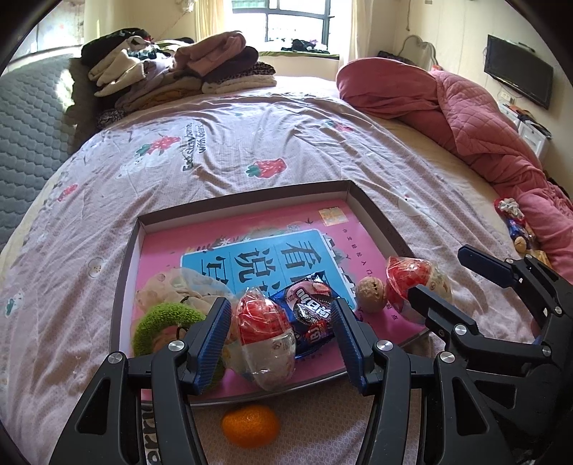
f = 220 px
**Find the distance between point (433, 277) and the camera.**
14.1 centimeters.

**Tell me the distance from the camera to point (375, 283).**
18.4 centimeters.

**Is it more than 40 centimeters from the camera to point (242, 252)?**
No.

**Give me the range from the camera to point (322, 140).**
44.0 centimeters.

**Determine the distance from point (330, 94) to point (256, 259).**
91.2 centimeters.

**Which one is less deep in the scene, point (256, 259) or point (330, 94)?**
Point (256, 259).

**Let me know the depth of point (248, 303).**
14.1 centimeters.

**Between point (248, 303) and point (433, 277), how far is it?**
13.9 centimeters.

